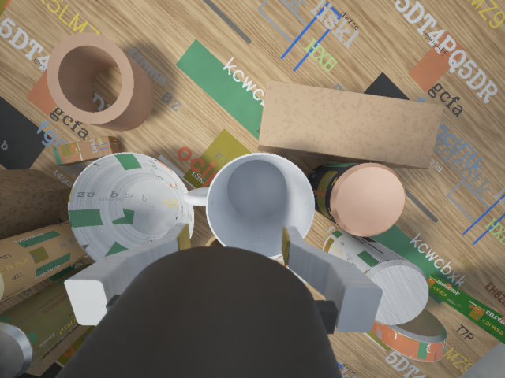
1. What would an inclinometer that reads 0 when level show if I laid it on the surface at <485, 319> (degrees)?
90
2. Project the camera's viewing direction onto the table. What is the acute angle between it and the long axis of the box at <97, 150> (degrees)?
79
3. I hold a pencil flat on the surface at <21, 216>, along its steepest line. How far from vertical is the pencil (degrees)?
0
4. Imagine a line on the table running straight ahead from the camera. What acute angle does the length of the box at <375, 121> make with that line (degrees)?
82
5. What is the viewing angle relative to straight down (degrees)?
7
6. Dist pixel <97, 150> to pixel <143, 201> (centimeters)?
9
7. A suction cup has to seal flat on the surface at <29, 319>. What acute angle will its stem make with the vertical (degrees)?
90
